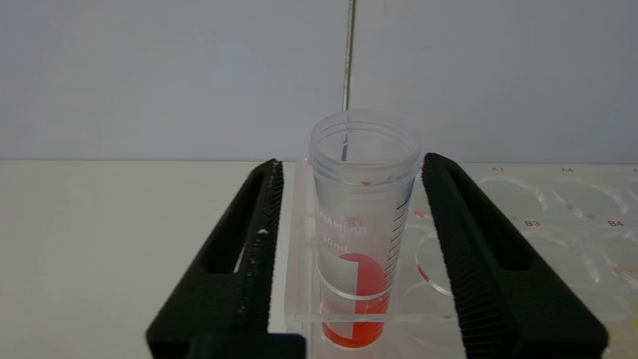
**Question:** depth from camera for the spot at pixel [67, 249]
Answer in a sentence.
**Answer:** The depth is 21.6 centimetres.

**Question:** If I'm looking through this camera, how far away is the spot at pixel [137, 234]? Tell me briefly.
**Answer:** 22.6 centimetres.

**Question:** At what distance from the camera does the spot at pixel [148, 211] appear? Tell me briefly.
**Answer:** Roughly 24.1 centimetres from the viewpoint.

